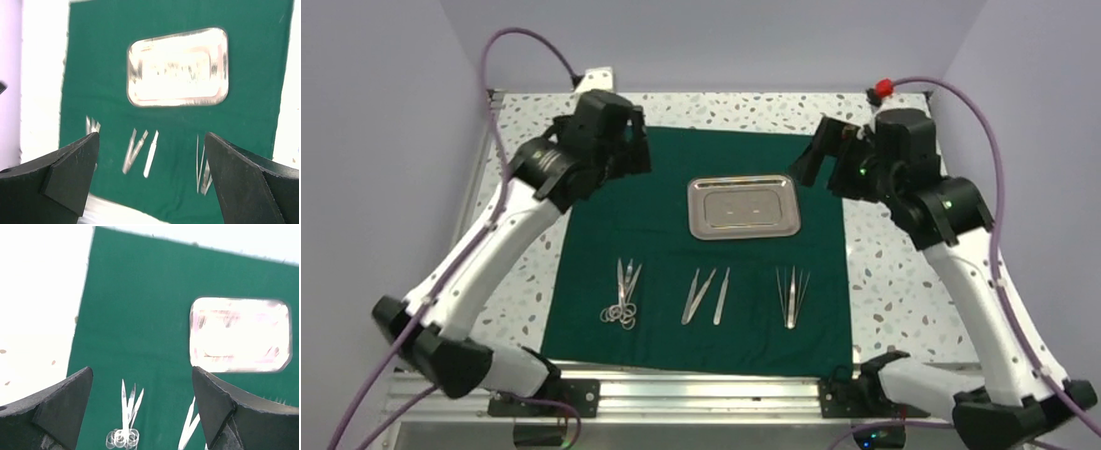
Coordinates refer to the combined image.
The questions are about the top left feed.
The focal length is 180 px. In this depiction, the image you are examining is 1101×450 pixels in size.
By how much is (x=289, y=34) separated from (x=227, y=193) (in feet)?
1.257

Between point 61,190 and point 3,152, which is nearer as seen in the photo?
point 61,190

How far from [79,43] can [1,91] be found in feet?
1.168

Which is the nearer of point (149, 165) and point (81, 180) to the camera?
point (81, 180)

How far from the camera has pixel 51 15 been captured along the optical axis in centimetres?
64.2

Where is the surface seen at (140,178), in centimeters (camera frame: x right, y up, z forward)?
(-3.4, -16.7, 48.4)

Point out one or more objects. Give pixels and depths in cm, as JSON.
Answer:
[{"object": "tray", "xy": [178, 66], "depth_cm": 44.2}]

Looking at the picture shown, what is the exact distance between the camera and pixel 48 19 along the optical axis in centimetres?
65.0

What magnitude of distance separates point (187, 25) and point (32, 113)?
0.631 metres

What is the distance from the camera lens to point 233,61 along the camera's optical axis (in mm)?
390

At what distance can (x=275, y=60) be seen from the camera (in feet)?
1.172

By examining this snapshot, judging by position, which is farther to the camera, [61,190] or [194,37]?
[194,37]

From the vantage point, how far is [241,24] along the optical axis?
1.263 ft

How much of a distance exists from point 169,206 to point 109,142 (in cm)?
23.2

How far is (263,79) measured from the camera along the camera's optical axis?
36.6cm

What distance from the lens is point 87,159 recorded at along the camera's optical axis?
0.403 feet

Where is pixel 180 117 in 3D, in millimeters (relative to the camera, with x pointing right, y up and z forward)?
(65, -5, 439)

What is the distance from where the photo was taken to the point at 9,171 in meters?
0.073
